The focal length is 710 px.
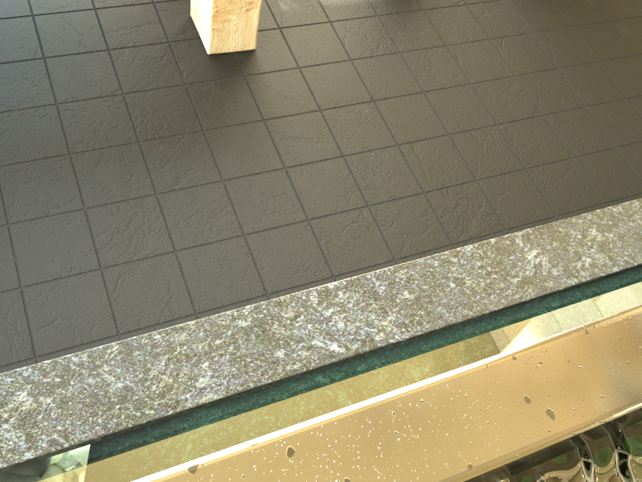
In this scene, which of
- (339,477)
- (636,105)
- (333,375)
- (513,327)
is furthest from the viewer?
(636,105)

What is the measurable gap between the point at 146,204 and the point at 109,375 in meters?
0.44

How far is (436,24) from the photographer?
2.10 meters

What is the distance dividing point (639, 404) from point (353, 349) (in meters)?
0.76

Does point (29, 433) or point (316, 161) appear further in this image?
point (316, 161)

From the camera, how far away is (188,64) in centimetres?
183

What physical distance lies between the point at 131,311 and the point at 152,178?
336mm

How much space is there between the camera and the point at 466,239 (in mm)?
1694

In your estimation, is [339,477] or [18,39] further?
[18,39]

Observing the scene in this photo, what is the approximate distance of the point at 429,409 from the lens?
0.64 metres

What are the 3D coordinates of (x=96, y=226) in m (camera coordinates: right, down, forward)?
(-0.48, -0.03, 1.53)

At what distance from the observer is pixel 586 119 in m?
2.00

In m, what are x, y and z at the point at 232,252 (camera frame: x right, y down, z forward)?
(-0.19, 0.02, 1.56)

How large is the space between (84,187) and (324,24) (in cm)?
85

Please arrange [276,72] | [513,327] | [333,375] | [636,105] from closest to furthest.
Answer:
1. [333,375]
2. [513,327]
3. [276,72]
4. [636,105]

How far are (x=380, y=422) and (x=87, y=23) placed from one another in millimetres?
1561

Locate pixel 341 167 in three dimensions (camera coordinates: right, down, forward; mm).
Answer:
(51, -179, 1741)

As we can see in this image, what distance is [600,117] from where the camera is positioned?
2.01m

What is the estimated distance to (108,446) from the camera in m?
1.29

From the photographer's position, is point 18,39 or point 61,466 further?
point 18,39

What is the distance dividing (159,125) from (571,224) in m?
1.01

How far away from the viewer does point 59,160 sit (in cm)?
160

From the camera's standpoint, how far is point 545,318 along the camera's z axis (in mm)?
1599
